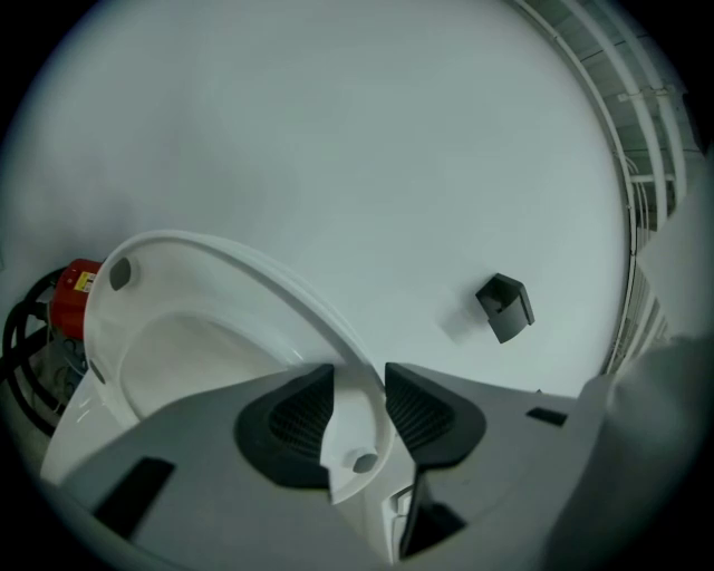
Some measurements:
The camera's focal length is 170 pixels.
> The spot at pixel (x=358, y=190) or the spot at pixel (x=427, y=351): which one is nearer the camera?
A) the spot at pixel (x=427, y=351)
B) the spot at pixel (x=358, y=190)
B
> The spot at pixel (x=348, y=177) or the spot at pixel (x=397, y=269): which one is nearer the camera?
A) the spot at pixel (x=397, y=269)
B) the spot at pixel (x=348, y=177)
B
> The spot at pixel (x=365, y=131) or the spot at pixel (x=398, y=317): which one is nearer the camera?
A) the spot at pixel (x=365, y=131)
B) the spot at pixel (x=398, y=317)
A
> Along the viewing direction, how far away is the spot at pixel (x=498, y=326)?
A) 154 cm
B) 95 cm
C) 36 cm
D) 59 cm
C
